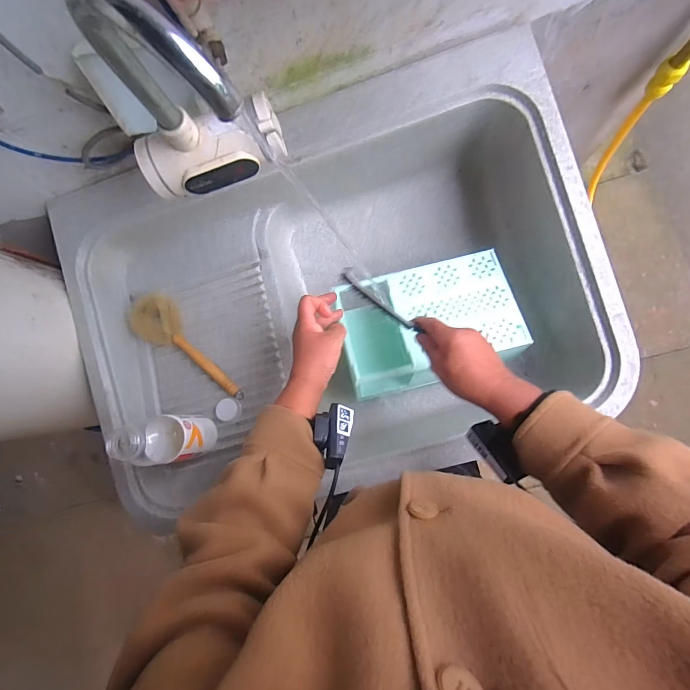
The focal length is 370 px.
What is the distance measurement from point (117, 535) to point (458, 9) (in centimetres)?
224.6

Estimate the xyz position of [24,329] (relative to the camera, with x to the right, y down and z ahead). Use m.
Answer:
(-0.466, -0.023, 0.534)

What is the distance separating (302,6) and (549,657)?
2.024 ft

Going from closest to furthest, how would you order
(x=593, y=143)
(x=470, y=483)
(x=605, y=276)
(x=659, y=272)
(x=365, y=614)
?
(x=365, y=614) < (x=470, y=483) < (x=605, y=276) < (x=593, y=143) < (x=659, y=272)

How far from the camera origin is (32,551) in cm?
161.8

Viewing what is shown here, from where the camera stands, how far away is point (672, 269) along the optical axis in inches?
50.22

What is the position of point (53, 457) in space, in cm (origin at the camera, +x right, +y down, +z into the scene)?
(-116.1, 44.8, 146.2)

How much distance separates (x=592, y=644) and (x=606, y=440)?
0.198 m

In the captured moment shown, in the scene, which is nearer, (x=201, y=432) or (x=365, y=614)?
(x=365, y=614)

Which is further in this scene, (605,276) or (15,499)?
(15,499)

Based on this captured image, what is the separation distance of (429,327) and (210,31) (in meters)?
0.412

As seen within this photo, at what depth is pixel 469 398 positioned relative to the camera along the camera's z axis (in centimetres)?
40.9

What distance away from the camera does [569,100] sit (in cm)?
69.4

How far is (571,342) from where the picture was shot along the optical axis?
1.924ft

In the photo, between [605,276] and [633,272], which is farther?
[633,272]

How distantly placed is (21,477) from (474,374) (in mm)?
1846

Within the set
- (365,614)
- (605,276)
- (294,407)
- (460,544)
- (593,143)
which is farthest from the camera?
(593,143)

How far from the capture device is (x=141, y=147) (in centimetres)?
38.0

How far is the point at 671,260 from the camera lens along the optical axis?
1.279 meters

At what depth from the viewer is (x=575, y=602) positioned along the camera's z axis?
0.182 metres

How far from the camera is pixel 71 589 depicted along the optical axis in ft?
5.425

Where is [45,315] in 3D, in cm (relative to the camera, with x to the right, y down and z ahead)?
(-45.7, -4.5, 56.0)

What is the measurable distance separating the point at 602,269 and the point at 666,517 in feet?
1.175
